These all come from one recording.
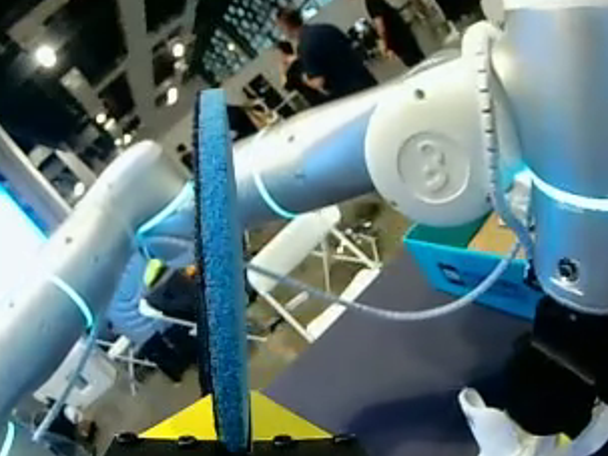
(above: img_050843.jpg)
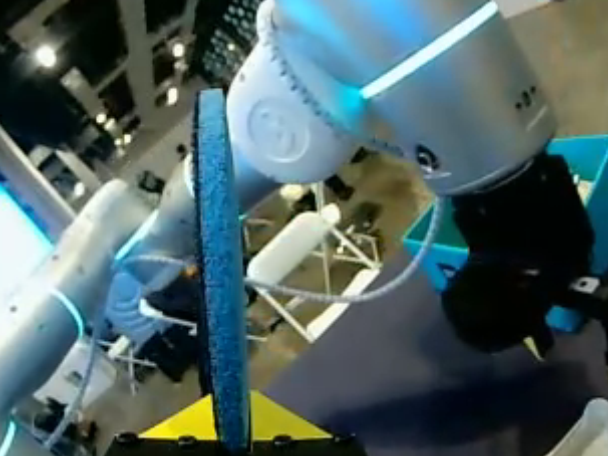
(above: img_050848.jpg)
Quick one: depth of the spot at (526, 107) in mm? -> 188mm
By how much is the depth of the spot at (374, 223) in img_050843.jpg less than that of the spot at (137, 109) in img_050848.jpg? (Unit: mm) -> 2955mm
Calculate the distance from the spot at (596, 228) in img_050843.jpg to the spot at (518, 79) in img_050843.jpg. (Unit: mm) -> 87mm
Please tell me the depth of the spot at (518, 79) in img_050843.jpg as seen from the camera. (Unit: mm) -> 195mm
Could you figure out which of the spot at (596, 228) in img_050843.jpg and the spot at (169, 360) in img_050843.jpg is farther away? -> the spot at (169, 360) in img_050843.jpg
